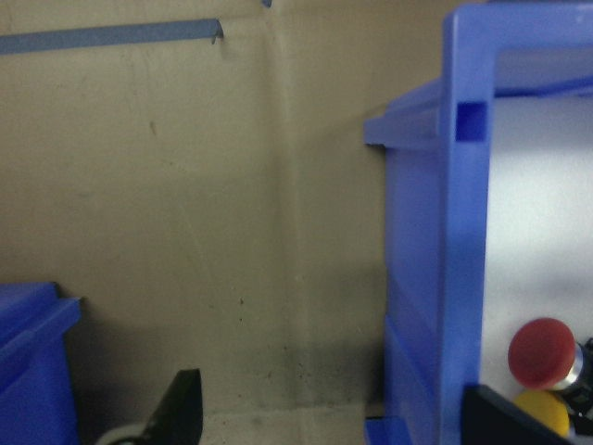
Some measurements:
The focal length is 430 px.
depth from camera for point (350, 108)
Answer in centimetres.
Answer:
The depth is 24.3 cm.
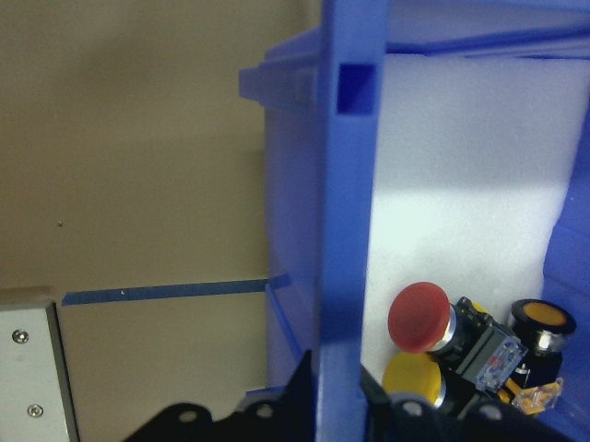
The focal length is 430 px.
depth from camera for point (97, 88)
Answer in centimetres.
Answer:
The depth is 27.3 cm.
